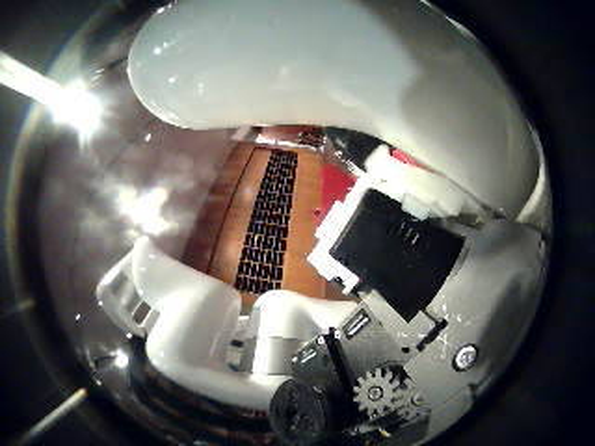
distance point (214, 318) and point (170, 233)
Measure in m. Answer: 3.366 m
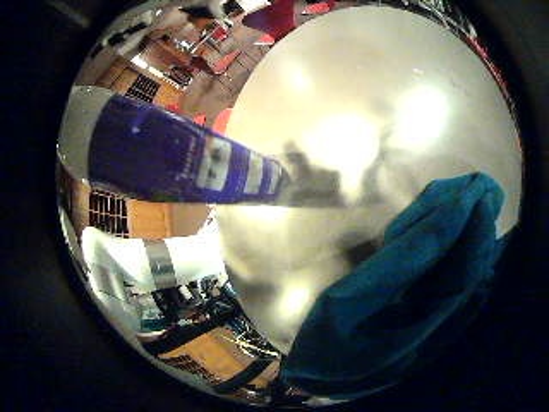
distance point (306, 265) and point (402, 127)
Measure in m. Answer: 0.168 m
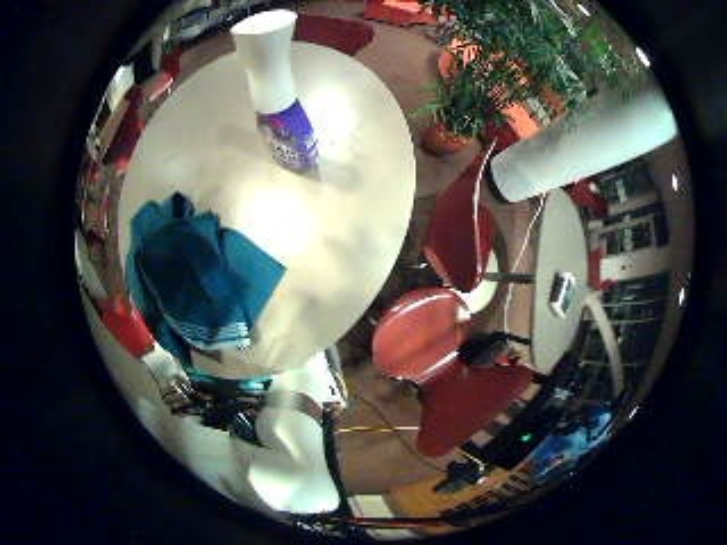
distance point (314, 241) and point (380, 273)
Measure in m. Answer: 0.128 m
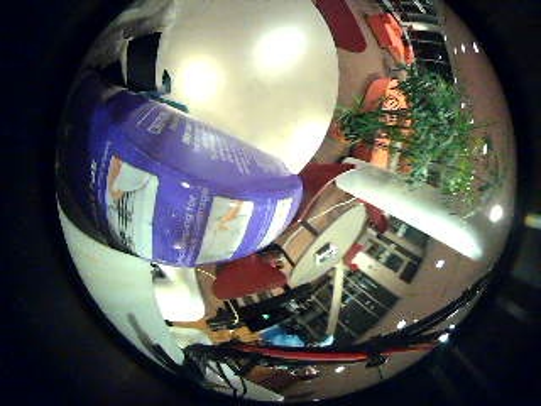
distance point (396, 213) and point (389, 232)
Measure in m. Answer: 3.232 m
